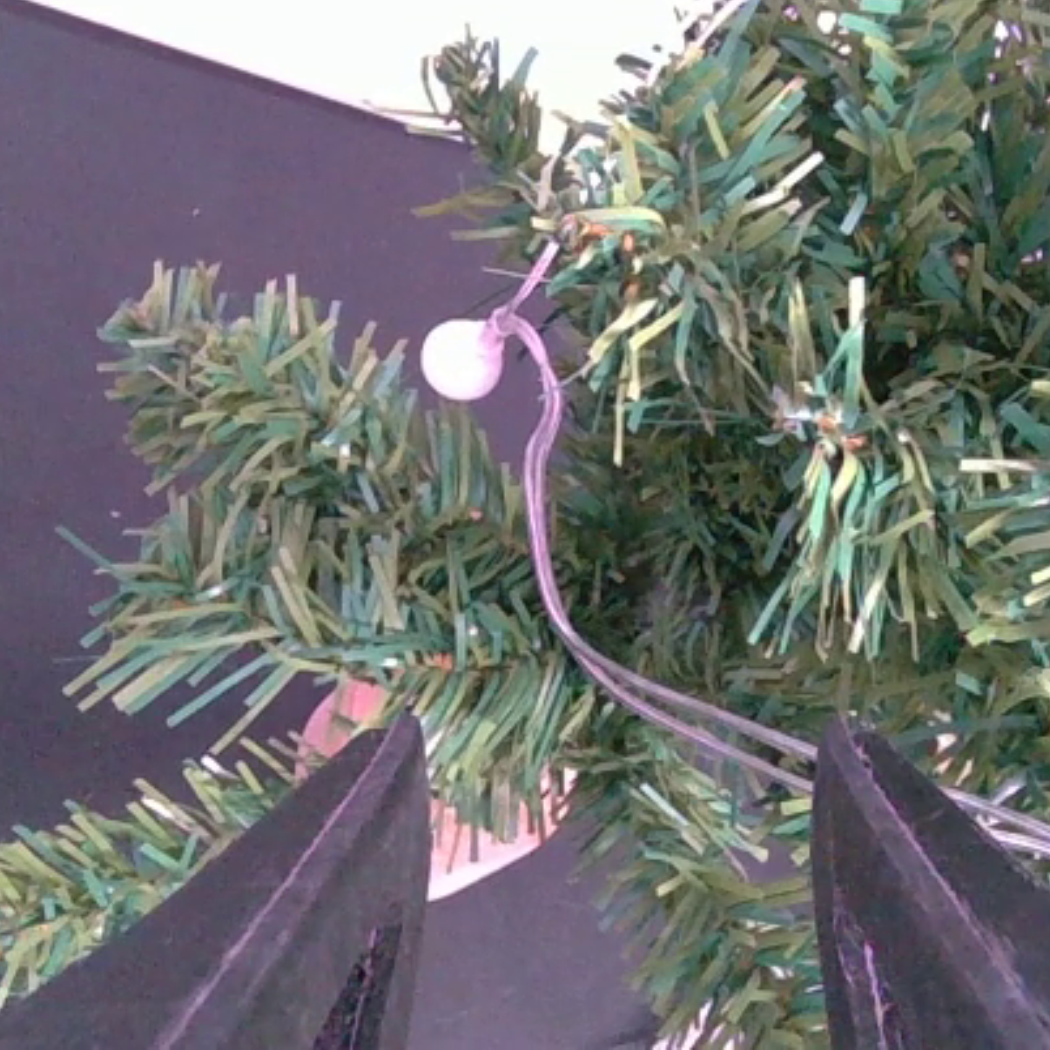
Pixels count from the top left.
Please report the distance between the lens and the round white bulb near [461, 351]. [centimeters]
19.4cm
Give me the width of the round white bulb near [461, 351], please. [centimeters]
1.5cm
